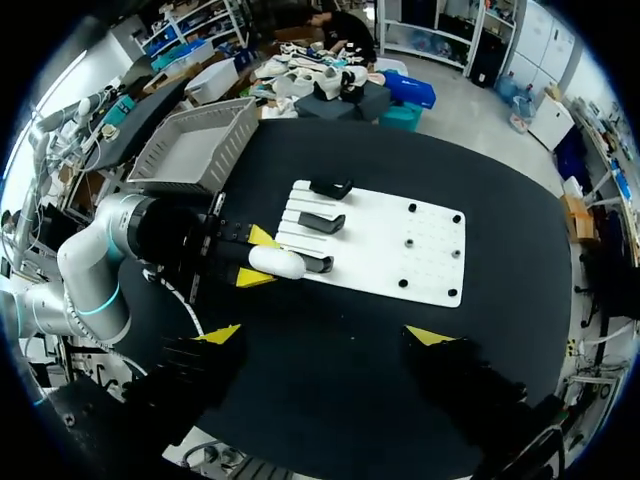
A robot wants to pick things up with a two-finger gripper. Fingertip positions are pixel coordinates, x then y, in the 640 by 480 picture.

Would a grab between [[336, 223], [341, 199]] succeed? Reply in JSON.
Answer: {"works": false, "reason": "finger_hits_object"}

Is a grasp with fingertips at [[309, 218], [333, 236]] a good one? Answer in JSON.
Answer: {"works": false, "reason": "too_narrow"}

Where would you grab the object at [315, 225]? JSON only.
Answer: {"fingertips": [[319, 239], [325, 214]]}

